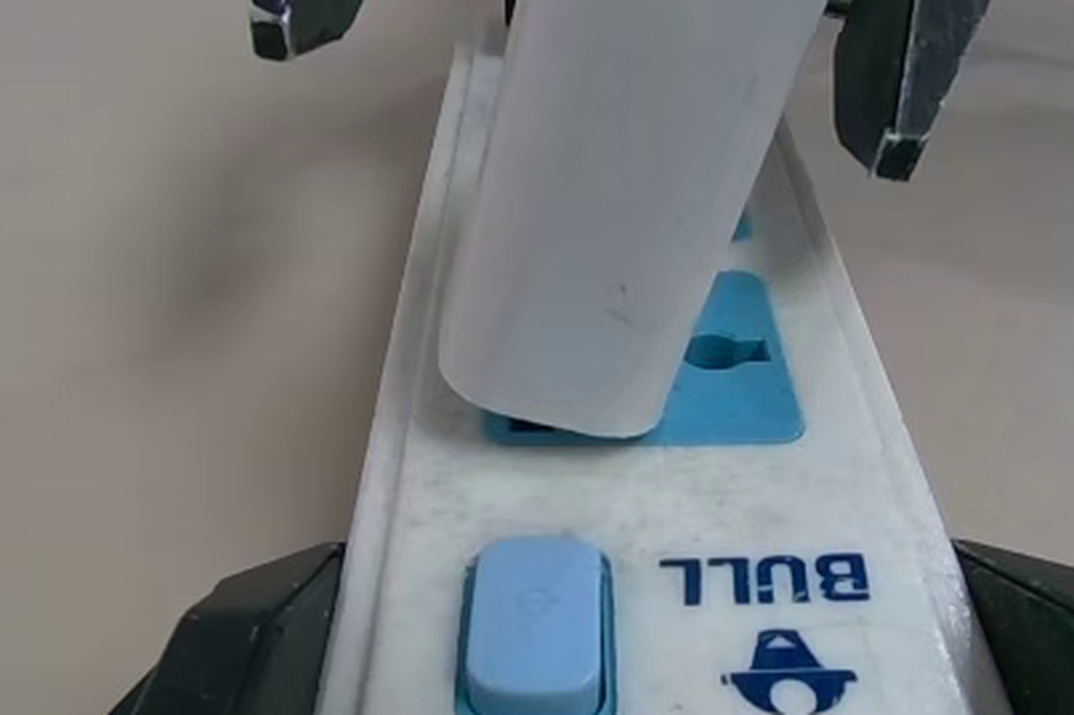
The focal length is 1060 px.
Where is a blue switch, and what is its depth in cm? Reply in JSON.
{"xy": [535, 673], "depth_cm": 8.4}
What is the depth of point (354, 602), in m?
0.094
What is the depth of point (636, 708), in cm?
8.5
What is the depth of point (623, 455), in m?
0.107
